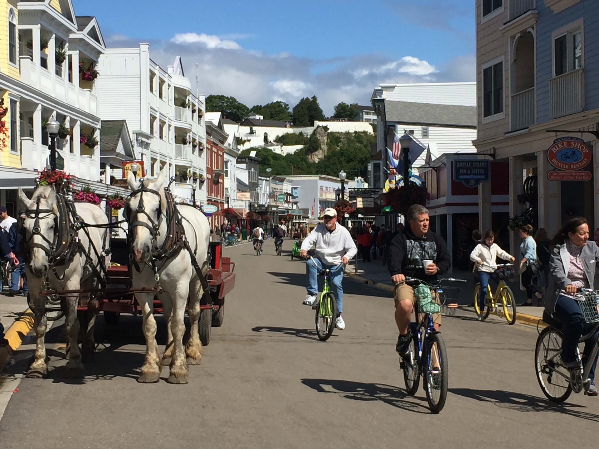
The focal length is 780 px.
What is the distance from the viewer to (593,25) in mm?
18359

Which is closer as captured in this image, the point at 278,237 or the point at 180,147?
the point at 278,237

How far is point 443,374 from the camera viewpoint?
22.3 feet

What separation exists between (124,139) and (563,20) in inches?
1205

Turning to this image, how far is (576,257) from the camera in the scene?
7438mm

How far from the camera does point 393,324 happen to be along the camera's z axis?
46.6ft

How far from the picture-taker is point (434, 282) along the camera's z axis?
7961 millimetres

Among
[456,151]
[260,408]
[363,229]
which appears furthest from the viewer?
[456,151]

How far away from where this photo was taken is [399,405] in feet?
24.0

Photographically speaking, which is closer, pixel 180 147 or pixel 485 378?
pixel 485 378

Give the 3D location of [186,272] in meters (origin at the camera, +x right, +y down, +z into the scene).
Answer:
(-1.26, 0.54, 8.65)

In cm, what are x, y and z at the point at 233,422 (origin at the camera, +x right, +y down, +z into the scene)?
(-56, 168, 660)

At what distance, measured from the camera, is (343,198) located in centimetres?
4488

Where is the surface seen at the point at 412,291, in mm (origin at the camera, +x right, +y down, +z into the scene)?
(1085, 643, 7441)

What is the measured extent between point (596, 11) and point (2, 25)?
771 inches

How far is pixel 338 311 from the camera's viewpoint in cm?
1220

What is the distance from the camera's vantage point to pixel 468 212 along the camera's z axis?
28078 millimetres

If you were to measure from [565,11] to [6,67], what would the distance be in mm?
18606

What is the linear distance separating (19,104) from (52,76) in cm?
341

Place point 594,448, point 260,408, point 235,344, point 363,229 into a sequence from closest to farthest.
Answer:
1. point 594,448
2. point 260,408
3. point 235,344
4. point 363,229

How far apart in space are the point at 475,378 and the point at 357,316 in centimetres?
654

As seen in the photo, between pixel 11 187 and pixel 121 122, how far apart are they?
25.2 metres
